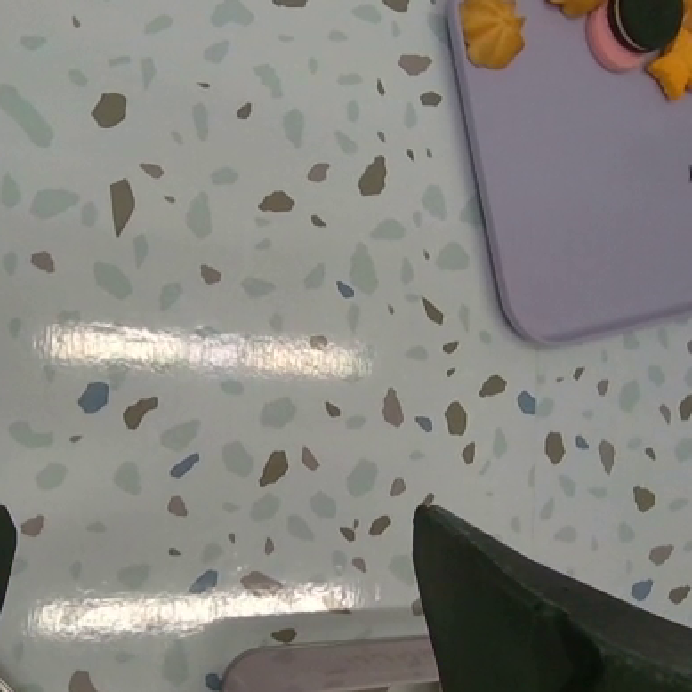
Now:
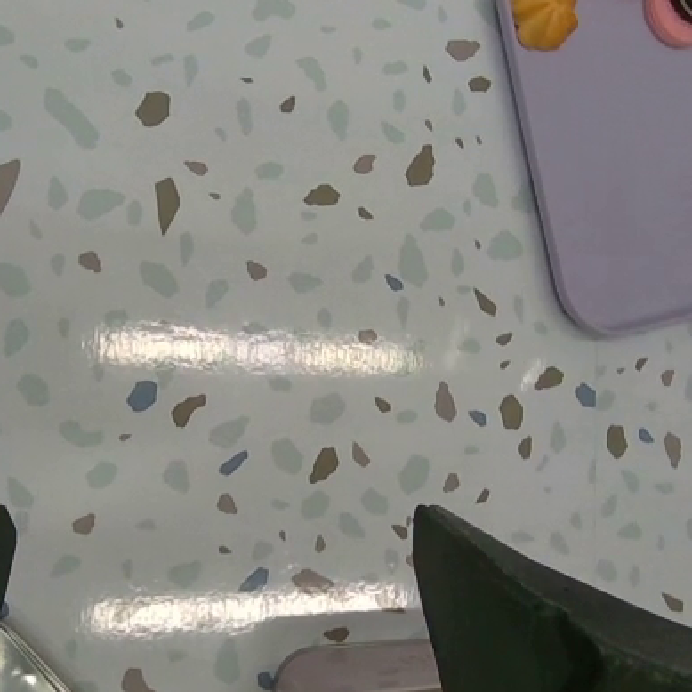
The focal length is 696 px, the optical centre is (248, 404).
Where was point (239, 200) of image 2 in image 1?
[194, 204]
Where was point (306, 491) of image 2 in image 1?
[256, 494]
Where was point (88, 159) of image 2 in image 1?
[42, 158]
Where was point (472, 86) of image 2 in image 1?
[423, 100]
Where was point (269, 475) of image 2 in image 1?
[220, 478]
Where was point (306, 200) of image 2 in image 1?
[261, 206]
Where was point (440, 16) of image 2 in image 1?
[394, 31]
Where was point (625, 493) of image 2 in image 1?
[562, 497]
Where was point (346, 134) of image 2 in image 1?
[300, 142]
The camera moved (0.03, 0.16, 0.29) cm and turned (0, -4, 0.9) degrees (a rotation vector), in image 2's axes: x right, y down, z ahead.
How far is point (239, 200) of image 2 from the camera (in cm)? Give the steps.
Match in image 1: (194, 204)
Lens distortion: small
With the camera's turn undone = (194, 204) rotated by (0, 4, -0.9) degrees = (240, 205)
Disparity in y = 205 - 200 = 5 px, too small to triangulate
Depth ≈ 33.4 cm
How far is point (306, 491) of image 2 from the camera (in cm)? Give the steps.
Match in image 1: (256, 494)
Lens distortion: small
With the camera's turn undone = (256, 494) rotated by (0, 4, -0.9) degrees = (306, 494)
Disparity in y = 494 - 491 = 3 px, too small to triangulate
Depth ≈ 34.1 cm
